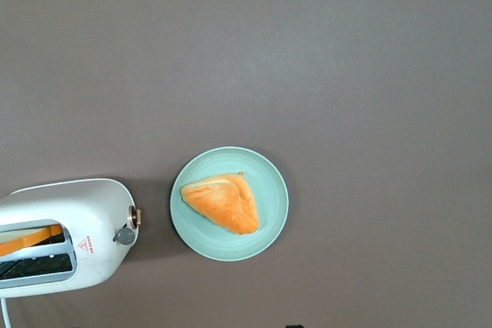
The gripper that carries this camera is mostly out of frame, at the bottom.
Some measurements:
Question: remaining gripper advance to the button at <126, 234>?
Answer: 31.3 centimeters

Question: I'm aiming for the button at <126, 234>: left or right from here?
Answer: left

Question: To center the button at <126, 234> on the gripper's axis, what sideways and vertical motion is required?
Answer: left: 10.4 centimeters / down: 2.8 centimeters

